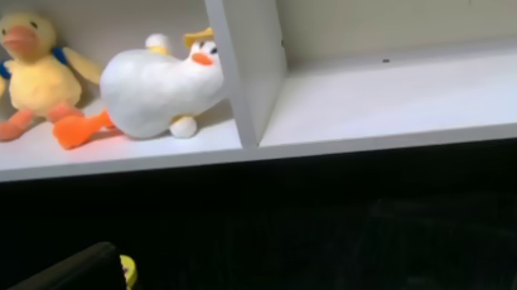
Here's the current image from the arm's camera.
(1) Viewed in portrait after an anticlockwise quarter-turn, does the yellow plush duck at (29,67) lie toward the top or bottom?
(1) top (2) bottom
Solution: (2) bottom
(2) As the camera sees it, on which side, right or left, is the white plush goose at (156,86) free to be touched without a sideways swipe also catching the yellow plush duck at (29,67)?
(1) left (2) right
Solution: (2) right
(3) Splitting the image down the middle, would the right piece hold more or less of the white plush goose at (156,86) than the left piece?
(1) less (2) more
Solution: (1) less
